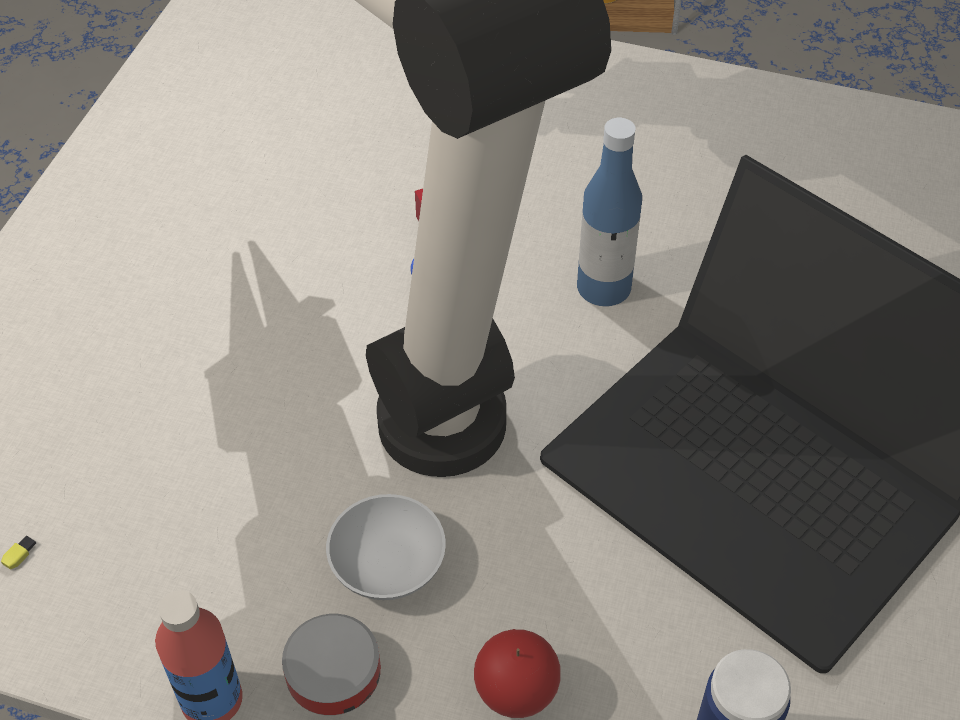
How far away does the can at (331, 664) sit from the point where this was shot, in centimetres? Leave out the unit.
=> 120
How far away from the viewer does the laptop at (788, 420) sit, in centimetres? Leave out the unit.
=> 139
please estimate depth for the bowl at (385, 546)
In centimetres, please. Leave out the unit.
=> 131
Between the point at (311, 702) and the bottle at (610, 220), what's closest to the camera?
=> point at (311, 702)
